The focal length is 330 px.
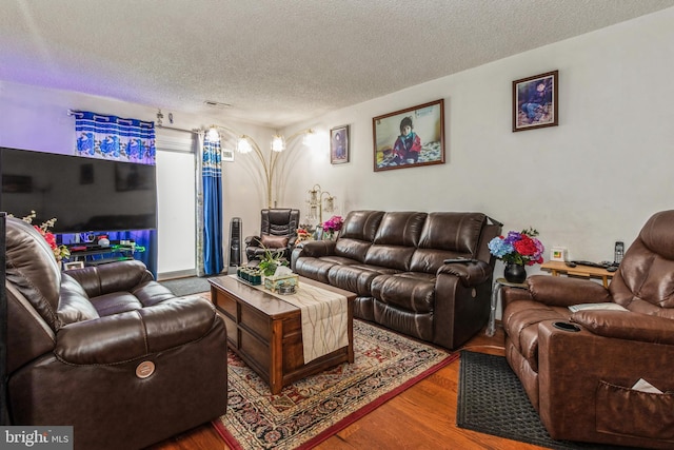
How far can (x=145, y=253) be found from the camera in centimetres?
444

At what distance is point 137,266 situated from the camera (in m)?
2.61

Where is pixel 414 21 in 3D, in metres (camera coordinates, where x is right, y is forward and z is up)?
(0.58, 2.44, 1.52)

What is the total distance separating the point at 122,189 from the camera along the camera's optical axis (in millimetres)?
3949

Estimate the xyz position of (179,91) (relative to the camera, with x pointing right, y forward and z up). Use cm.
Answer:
(-188, 389, 160)

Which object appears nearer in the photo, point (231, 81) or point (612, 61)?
point (612, 61)

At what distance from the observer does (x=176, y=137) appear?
485cm

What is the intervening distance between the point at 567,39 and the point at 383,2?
1.69 meters

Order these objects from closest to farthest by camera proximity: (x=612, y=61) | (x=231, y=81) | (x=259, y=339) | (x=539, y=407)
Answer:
1. (x=539, y=407)
2. (x=259, y=339)
3. (x=612, y=61)
4. (x=231, y=81)

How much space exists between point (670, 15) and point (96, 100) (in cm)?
570

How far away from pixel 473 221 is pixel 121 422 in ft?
9.46

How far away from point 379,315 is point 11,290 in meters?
2.37

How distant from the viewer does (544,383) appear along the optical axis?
1527mm

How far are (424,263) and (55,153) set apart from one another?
4.25 m

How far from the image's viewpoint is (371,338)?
2.70 m

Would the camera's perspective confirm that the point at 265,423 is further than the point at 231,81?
No

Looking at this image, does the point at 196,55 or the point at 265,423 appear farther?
the point at 196,55

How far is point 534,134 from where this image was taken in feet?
9.58

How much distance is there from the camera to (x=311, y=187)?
526 centimetres

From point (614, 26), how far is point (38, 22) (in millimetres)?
4336

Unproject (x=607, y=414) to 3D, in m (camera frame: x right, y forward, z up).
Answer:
(1.20, 1.44, -0.84)

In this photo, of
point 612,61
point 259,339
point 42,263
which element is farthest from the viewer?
point 612,61

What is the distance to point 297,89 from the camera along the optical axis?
12.7ft
